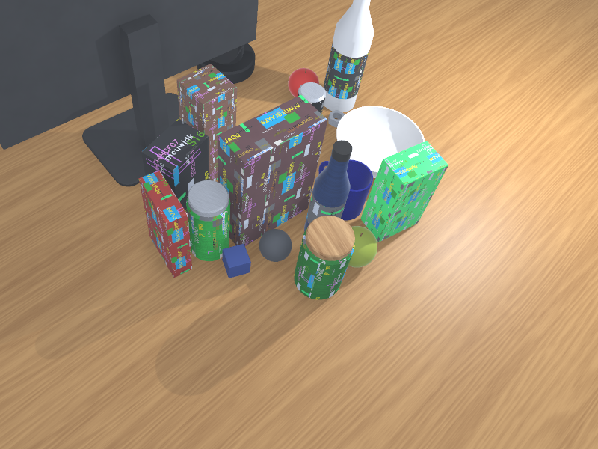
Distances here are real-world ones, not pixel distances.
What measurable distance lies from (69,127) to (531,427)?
995mm

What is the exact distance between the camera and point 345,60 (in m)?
1.096

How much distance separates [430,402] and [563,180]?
23.65 inches

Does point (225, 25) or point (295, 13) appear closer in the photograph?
point (225, 25)

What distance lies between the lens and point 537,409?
889 millimetres

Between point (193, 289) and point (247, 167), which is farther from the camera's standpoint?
point (193, 289)

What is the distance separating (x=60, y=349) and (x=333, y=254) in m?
0.446

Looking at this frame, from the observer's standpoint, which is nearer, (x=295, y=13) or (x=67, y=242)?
(x=67, y=242)

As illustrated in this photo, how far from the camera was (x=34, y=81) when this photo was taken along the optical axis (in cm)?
83.0

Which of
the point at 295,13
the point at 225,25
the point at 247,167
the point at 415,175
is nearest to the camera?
the point at 247,167

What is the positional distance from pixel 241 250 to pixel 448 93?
0.663 m

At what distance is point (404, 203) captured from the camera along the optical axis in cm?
94.7

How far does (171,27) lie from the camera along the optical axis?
936 millimetres

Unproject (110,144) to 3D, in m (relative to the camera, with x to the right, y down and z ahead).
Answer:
(-0.366, -0.155, 1.072)

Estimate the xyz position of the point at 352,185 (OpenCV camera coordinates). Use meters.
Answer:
(0.104, -0.075, 1.071)

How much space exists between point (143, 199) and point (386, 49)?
0.767 meters

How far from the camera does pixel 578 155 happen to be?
1.226 meters

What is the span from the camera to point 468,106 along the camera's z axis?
1272 millimetres

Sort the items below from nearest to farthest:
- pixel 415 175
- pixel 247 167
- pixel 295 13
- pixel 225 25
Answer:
pixel 247 167
pixel 415 175
pixel 225 25
pixel 295 13

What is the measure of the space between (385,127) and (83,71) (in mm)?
601

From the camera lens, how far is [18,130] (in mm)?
873

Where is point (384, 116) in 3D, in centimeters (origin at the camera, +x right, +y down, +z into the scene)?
(17.9, -22.6, 115.7)

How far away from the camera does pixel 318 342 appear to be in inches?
35.75
